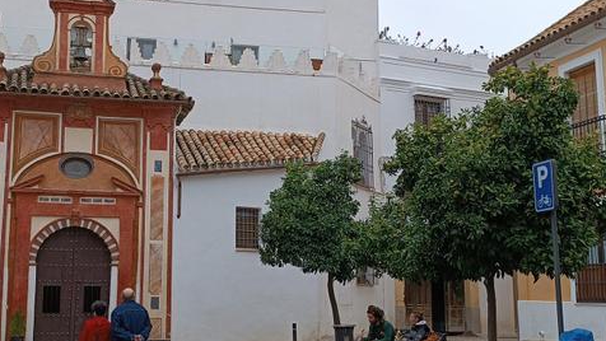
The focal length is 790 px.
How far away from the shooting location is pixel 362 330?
23.1 m

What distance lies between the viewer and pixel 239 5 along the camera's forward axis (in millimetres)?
30428

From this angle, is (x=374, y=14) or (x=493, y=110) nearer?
(x=493, y=110)

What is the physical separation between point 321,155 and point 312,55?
6476 mm

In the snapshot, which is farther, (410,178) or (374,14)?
(374,14)

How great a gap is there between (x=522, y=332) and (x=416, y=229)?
11129mm

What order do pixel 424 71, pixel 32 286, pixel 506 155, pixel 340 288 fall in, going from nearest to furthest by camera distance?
pixel 506 155 → pixel 32 286 → pixel 340 288 → pixel 424 71

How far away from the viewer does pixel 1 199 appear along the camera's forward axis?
17.1m

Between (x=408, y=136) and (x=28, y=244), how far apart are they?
32.3 ft

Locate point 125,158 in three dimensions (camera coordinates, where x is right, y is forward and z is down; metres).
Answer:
(-4.12, 18.13, -0.28)

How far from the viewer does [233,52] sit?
1128 inches

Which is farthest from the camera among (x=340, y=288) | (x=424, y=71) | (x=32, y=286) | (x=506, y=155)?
(x=424, y=71)

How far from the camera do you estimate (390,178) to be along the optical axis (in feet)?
86.9

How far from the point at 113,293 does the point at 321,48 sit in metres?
14.3

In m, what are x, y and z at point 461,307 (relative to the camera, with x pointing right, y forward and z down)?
(5.13, 26.74, 4.47)

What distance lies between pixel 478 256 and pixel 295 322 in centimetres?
1047

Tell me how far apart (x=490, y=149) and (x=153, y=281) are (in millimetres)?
10068

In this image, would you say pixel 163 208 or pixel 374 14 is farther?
pixel 374 14

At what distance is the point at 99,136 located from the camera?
59.0 feet

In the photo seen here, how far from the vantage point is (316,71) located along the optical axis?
24.1 meters

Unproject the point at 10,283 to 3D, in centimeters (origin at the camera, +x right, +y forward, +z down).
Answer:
(-641, 1687, 248)

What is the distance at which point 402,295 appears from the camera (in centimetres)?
2577

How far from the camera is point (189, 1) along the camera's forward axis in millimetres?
29429
